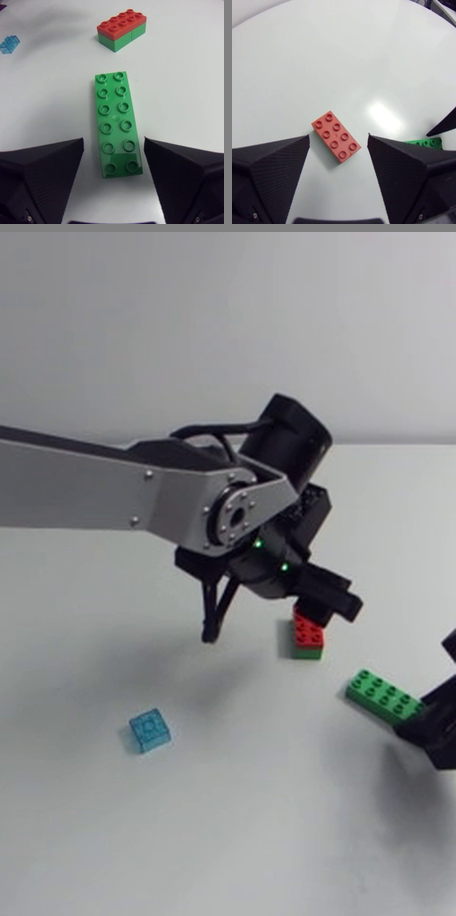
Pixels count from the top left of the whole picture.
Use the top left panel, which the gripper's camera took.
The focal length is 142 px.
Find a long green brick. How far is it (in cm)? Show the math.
Position in the image: (118, 121)
Endpoints: (97, 126), (135, 122)
Apparent size = sqrt((135 - 97)^2 + (126 - 122)^2) = 38 px
Real size ≈ 3.0 cm
Depth = focal length * real size / apparent size = 142 * 3.0 / 38 = 11.2 cm
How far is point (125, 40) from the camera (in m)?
0.171
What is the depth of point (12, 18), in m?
0.288
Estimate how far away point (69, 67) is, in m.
0.170
